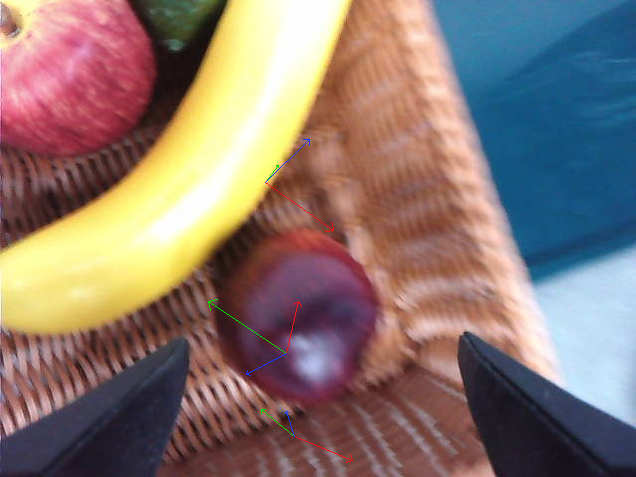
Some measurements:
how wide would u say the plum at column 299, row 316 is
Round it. about 5 centimeters
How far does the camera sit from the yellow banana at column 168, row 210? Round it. about 16 centimeters
